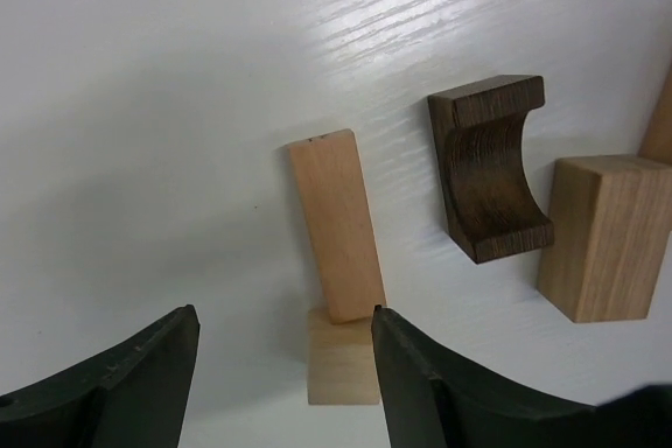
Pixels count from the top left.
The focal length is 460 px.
the dark brown arch-shaped wooden block at column 497, row 221 ahead of fingertips along the tool axis ... 3.6 cm
the dark brown arch-shaped wooden block at column 497, row 221 L-R distance from jaws ... Right: 7.9 cm
